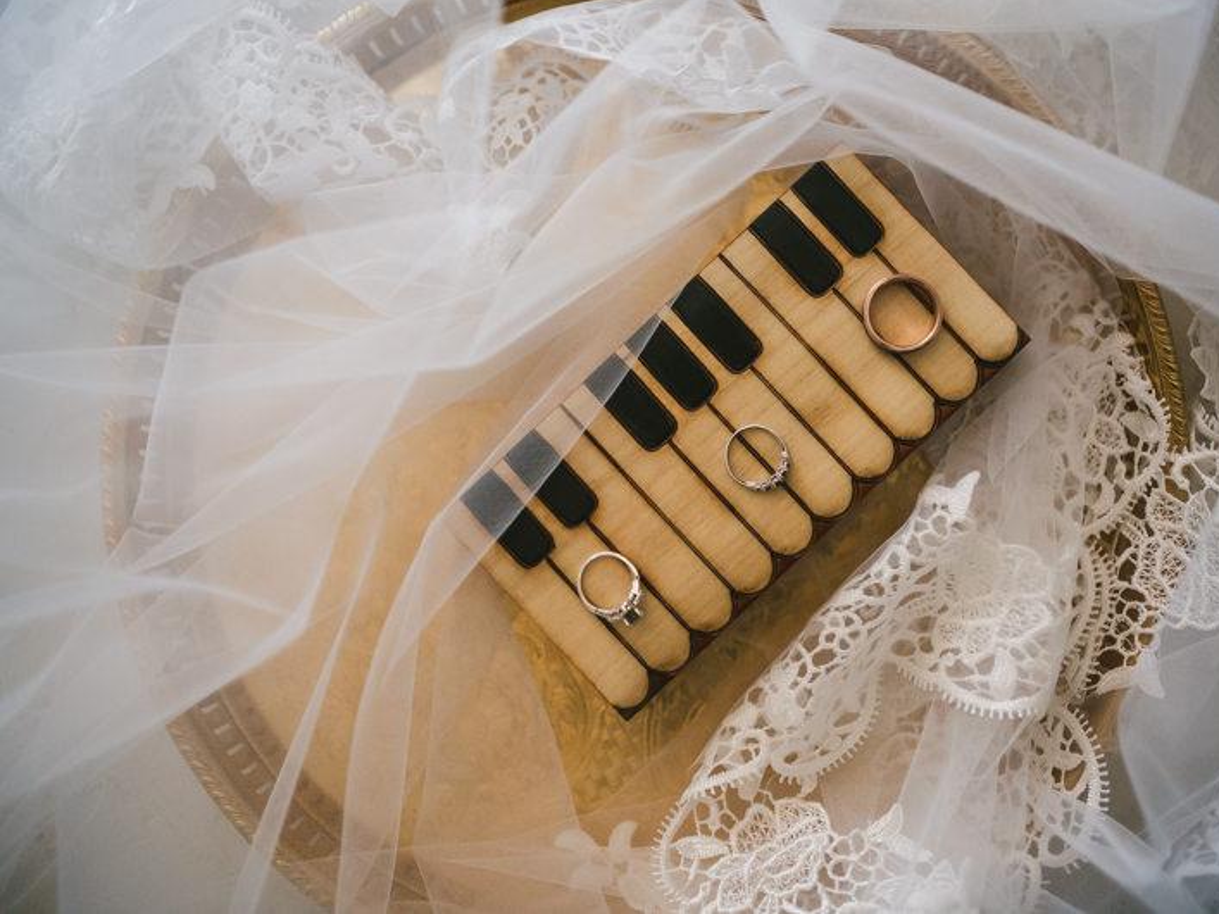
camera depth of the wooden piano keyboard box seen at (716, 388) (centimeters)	25.8
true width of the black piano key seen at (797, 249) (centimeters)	1.2
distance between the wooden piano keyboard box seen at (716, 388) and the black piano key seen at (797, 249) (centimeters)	4.5
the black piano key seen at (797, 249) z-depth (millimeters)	258
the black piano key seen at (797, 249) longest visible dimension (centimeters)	2.8
